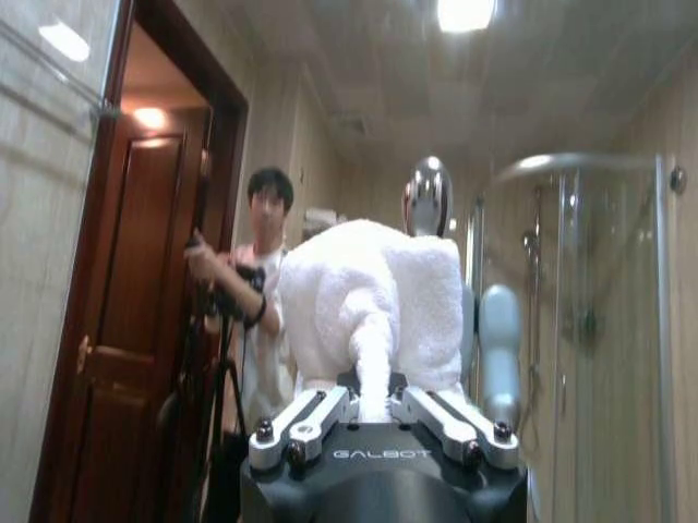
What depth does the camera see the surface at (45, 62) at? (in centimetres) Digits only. 98.3
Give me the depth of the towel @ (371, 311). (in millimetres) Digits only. 184
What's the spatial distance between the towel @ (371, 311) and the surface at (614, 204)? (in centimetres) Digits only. 213.9
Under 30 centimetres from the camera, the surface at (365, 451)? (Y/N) Y
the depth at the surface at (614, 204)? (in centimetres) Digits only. 182.1
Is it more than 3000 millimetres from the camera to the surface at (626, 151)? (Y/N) N
